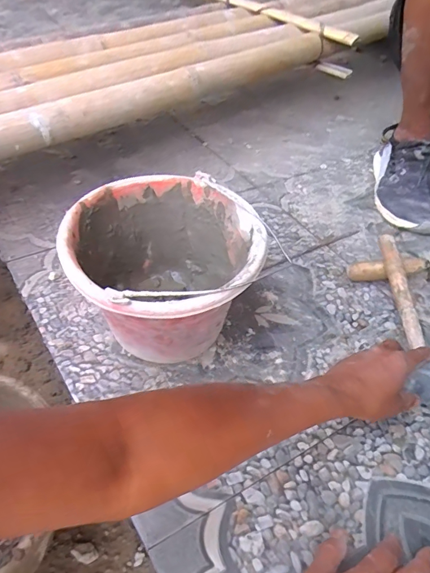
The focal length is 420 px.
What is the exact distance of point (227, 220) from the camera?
1.914ft

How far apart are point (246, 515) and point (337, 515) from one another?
9.7 centimetres

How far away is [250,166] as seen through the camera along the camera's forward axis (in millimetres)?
917

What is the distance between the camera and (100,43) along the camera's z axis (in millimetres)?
793

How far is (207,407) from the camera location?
0.315m

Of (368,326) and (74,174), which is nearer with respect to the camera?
(368,326)

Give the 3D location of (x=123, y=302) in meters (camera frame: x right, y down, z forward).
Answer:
(-0.089, 0.018, 0.415)

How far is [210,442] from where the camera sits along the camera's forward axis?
0.309m

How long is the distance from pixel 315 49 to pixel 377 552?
936 mm

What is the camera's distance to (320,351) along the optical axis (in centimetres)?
59.0

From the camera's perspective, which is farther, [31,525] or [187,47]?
[187,47]

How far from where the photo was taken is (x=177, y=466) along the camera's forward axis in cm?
29.6

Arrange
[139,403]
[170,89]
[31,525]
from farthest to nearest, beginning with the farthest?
[170,89], [139,403], [31,525]

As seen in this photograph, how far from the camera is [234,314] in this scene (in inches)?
24.68

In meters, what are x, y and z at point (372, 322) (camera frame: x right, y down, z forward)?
(0.238, 0.057, 0.635)

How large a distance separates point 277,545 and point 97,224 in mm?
435

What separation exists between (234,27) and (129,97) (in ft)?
1.287

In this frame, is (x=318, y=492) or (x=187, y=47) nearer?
(x=318, y=492)

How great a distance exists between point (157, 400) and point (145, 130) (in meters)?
0.840

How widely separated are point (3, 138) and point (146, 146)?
1.266ft

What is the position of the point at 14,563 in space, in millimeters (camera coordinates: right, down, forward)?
(-192, 266, 373)

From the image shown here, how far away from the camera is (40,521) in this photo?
0.750 ft

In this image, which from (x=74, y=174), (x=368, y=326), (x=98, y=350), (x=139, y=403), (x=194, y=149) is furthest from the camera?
(x=194, y=149)
